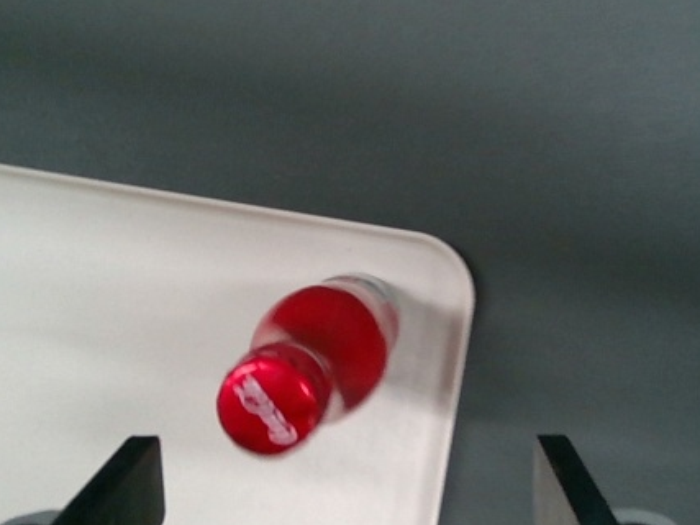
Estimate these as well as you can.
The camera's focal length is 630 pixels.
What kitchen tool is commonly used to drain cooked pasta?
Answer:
A colander
Please tell me whether the spot at (309, 363) or the spot at pixel (458, 445) is farther from the camera.
Answer:
That's the spot at pixel (458, 445).
Can you measure the spot at pixel (654, 502) to the spot at pixel (458, 445), in cm?
Answer:
It comes to 11.1 centimetres.
Is the spot at pixel (377, 296) farther from the camera than the spot at pixel (109, 466), or is it the other way around?
Answer:
It would be the spot at pixel (377, 296).
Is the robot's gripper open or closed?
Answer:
Open
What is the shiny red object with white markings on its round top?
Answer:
A bottle with a red cap
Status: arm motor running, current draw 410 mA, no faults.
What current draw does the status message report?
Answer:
The reported current draw is 410 mA.
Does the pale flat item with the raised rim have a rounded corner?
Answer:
Yes, it does
